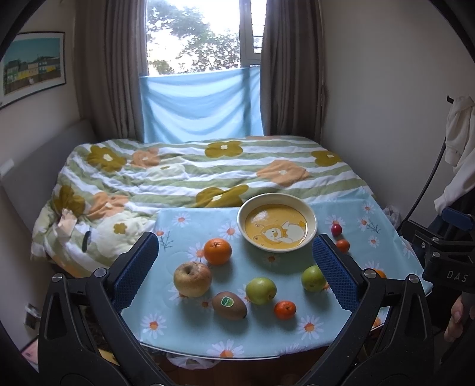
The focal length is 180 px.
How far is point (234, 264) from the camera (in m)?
0.367
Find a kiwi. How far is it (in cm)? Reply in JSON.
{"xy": [229, 305], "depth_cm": 25.8}
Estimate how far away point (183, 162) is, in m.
1.115
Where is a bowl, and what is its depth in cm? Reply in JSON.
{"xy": [278, 222], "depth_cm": 45.7}
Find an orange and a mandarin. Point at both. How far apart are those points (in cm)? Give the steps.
Orange: pixel (217, 251), depth: about 34.8 cm
Mandarin: pixel (285, 309), depth: about 24.9 cm
Gap in the image plane: about 14.5 cm
Depth gap = 34.8 - 24.9 = 9.9 cm
Straight-line distance = sqrt(gap in the image plane^2 + depth gap^2) = sqrt(14.5^2 + 9.9^2) = 17.6 cm
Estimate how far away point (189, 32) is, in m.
1.174
